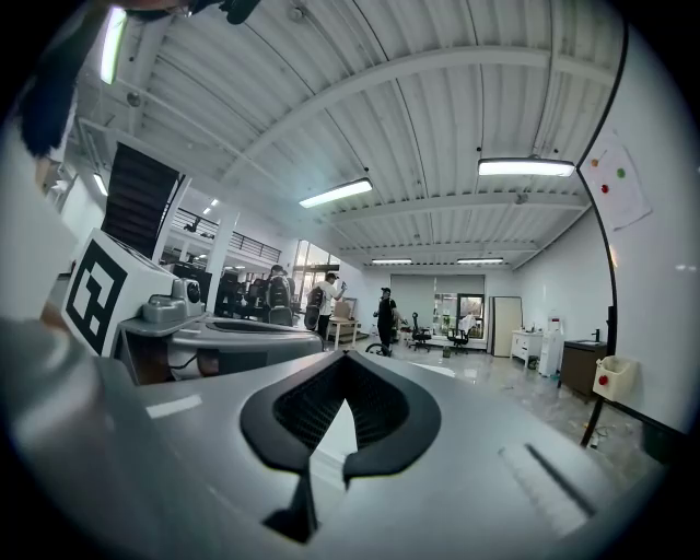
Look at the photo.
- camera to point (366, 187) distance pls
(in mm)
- 1847 millimeters
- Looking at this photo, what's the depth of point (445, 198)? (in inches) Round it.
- 83 inches
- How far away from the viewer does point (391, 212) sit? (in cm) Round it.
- 254 centimeters
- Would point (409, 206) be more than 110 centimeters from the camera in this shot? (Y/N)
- Y
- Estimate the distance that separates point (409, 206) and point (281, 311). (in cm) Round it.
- 245 centimeters
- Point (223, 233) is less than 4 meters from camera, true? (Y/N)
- Y
